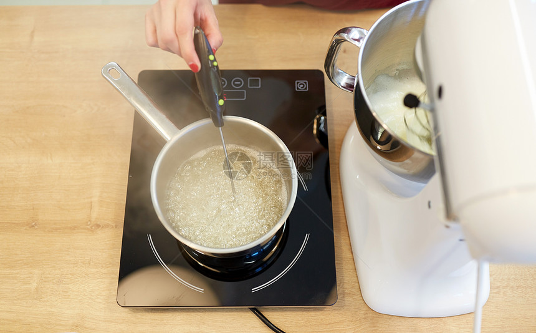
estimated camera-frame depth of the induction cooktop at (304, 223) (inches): 27
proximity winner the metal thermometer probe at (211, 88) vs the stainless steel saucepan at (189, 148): metal thermometer probe
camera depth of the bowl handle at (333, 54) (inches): 25
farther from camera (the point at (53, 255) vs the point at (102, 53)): point at (102, 53)
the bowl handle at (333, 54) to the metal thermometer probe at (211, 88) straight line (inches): 7
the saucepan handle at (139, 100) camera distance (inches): 26
